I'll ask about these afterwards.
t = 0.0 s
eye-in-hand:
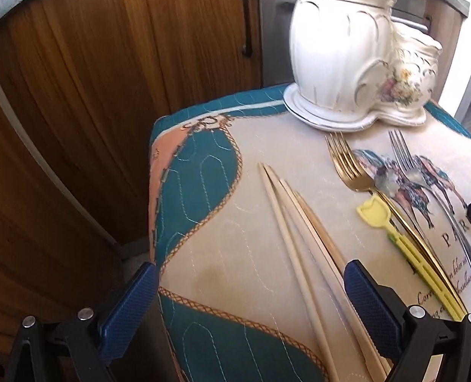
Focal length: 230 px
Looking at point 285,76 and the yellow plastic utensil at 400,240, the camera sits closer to the yellow plastic utensil at 400,240.
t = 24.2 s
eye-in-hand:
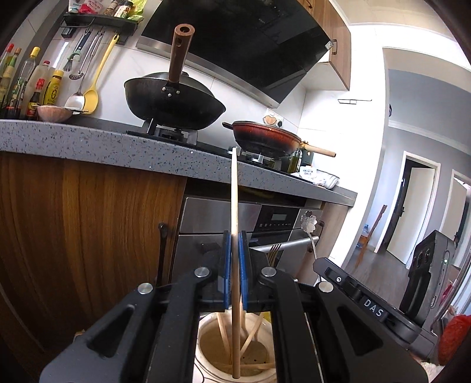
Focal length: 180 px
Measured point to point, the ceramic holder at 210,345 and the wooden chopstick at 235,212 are 0.121 metres apart.
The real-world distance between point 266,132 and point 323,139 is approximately 0.702 metres.
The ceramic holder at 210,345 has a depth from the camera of 0.114 metres.
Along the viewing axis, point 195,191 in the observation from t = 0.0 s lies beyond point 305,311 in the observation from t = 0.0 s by 0.062 metres.
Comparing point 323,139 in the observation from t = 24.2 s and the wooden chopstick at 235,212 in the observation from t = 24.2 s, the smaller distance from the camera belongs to the wooden chopstick at 235,212 in the observation from t = 24.2 s.
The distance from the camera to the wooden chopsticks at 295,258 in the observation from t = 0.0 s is 0.143 metres.
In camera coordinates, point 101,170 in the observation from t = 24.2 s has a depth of 0.215 metres.
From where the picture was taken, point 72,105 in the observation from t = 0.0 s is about 0.309 metres away.
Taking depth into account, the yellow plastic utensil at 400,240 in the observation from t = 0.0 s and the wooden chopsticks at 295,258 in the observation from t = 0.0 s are 0.081 metres apart.
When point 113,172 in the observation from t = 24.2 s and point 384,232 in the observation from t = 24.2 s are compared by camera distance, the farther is point 384,232 in the observation from t = 24.2 s.
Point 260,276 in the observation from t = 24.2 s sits 0.075 metres from the camera.
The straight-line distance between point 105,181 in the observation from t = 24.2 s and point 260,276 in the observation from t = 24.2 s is 0.259 metres.
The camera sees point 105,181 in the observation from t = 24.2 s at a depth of 0.224 metres.
